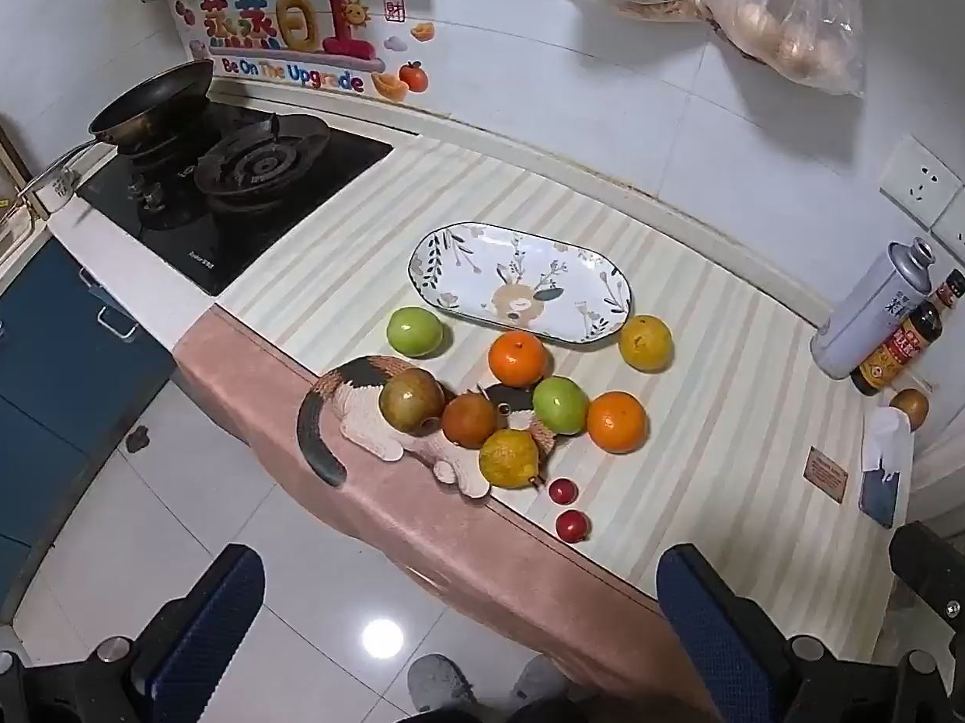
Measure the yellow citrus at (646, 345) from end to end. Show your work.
Actual span ~ 6.6 cm
Edge pixels: (646, 314), (646, 373)
Apparent span = 373 - 314 = 59 px
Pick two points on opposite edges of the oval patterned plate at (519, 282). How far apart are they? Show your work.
Actual span ~ 28.6 cm
Edge pixels: (411, 256), (632, 311)
Apparent span = sqrt((632 - 411)**2 + (311 - 256)**2) = 228 px
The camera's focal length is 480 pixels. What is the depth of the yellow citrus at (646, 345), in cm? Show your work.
Depth = focal length * actual span / apparent span = 480 * 6.6 / 59 = 53.7 cm
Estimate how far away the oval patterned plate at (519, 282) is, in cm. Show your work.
Depth = focal length * actual span / apparent span = 480 * 28.6 / 228 = 60.2 cm
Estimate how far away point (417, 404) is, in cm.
46.6
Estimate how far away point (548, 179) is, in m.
0.698
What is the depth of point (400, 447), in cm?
50.1
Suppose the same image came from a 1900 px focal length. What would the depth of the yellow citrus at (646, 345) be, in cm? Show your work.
Depth = focal length * actual span / apparent span = 1900 * 6.6 / 59 = 212.5 cm
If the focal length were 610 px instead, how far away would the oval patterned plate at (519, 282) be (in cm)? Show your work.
Depth = focal length * actual span / apparent span = 610 * 28.6 / 228 = 76.5 cm
